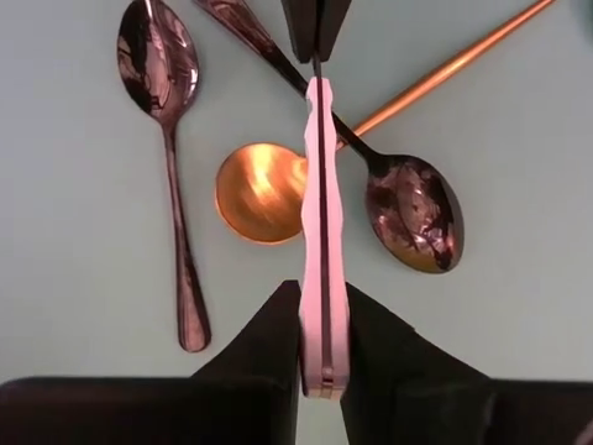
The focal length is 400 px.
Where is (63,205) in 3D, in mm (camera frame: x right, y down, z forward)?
(-119, -8, 196)

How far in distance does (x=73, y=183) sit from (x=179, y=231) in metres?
0.060

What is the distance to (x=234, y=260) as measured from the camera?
0.662 ft

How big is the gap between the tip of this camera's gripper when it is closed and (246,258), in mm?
97

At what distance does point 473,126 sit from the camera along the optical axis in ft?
0.688

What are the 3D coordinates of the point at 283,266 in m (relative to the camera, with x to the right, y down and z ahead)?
(-0.007, 0.022, 0.203)

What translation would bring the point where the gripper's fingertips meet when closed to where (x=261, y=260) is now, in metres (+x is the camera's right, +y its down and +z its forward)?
(-0.022, -0.001, 0.093)

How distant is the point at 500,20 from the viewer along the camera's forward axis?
0.211m

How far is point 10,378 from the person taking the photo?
0.635 ft

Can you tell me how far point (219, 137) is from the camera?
0.201m

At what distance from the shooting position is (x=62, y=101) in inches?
7.72

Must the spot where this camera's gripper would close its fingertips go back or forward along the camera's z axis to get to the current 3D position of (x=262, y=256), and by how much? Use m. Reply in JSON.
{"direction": "forward", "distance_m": 0.093}

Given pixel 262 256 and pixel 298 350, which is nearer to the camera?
pixel 298 350

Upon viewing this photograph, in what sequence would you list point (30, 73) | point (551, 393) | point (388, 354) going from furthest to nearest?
1. point (30, 73)
2. point (388, 354)
3. point (551, 393)

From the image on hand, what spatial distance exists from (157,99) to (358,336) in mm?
160

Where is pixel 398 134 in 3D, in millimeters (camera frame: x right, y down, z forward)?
(51, -45, 207)

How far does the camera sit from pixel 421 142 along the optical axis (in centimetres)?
20.8

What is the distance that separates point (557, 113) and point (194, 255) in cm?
20.0

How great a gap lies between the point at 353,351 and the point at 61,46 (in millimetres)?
211

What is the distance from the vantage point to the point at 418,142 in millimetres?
208

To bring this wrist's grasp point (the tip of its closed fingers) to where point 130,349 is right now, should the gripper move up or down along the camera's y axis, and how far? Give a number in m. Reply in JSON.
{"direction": "down", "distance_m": 0.044}

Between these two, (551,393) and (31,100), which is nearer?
(551,393)

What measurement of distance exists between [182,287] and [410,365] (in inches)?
6.12

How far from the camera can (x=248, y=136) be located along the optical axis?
7.96 inches

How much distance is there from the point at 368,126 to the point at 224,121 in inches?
2.84

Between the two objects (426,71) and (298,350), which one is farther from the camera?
(426,71)

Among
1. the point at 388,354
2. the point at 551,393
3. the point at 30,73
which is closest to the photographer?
the point at 551,393
